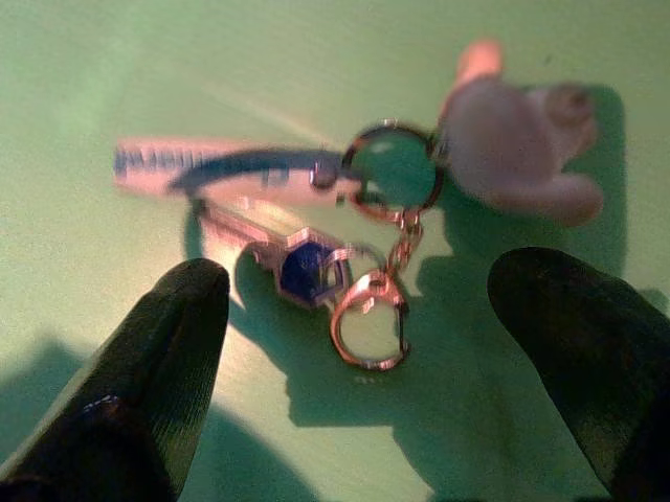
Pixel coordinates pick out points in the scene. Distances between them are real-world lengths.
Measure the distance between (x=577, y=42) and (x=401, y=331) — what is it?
89 millimetres

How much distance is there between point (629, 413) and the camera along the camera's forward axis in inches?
2.44

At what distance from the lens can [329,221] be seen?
11.5 centimetres

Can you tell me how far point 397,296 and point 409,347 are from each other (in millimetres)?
14

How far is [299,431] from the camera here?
0.12 metres

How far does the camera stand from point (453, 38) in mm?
111

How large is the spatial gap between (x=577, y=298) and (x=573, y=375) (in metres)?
0.01

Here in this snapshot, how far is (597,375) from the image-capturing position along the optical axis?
68mm

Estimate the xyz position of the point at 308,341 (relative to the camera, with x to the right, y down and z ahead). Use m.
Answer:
(-0.007, 0.025, 0.115)

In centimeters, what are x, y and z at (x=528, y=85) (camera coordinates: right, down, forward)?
(5.2, -4.3, 11.0)

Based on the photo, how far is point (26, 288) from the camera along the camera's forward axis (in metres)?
0.12

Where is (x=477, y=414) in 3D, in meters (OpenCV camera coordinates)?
(0.038, 0.044, 0.110)

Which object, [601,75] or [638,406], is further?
[601,75]

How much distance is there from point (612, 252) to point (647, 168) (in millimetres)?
23

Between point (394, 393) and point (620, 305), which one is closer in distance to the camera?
point (620, 305)

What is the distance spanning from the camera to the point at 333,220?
0.12 metres

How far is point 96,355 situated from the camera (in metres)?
0.07

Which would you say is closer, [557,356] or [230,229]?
[557,356]

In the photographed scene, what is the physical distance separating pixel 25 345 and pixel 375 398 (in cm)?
9.7

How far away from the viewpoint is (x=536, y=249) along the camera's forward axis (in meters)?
0.09

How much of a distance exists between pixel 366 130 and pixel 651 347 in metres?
0.08
